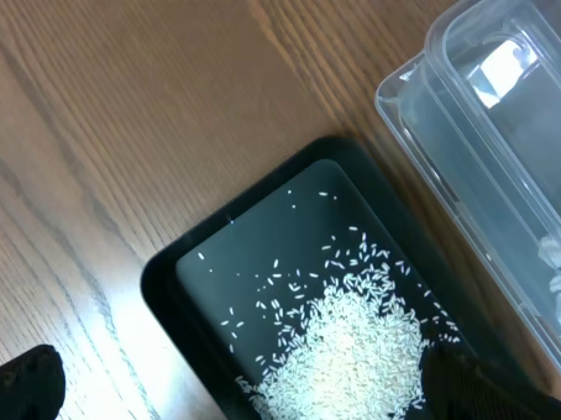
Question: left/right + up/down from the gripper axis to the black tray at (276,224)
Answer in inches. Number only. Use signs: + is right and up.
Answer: [1.2, -2.8]

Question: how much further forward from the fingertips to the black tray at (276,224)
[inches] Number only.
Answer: 8.6

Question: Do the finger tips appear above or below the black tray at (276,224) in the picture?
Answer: below

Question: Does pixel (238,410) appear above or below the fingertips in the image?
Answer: below

